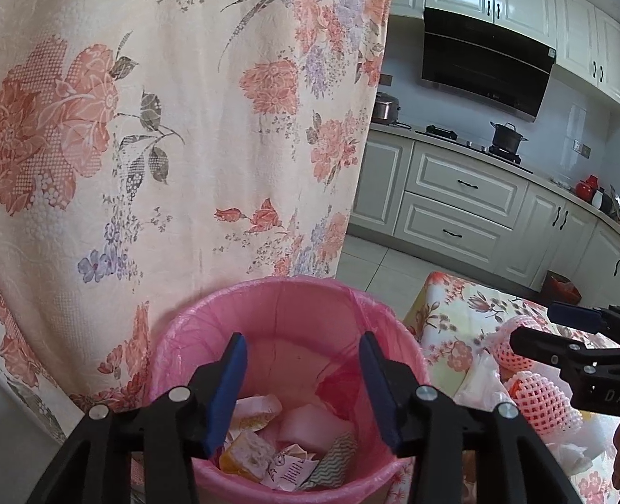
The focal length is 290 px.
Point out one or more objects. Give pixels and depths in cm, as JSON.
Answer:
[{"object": "pink-lined bin", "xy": [193, 335], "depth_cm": 25.8}]

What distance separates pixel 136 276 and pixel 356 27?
1.668 feet

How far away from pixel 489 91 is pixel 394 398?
2.190m

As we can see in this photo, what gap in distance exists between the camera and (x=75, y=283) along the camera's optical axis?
12.2 cm

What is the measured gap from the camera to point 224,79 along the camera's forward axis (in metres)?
0.223

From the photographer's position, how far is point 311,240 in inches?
20.64

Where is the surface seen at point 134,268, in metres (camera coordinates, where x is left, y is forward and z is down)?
(0.138, 0.195, 0.011)

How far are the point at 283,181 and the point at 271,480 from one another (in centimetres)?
35.3

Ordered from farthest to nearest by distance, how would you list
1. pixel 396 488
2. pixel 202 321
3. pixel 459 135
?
pixel 459 135 → pixel 202 321 → pixel 396 488

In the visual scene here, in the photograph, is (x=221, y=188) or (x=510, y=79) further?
(x=510, y=79)

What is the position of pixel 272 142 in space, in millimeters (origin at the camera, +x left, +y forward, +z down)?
(41, 297, -121)

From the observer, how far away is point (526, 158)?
5.157 ft

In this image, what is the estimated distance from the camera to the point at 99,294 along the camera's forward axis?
13.8 centimetres

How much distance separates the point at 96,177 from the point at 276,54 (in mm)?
219

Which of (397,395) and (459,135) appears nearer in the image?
(397,395)

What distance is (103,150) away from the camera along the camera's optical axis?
126mm

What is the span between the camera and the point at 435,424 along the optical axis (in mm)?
60

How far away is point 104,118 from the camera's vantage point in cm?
12.1
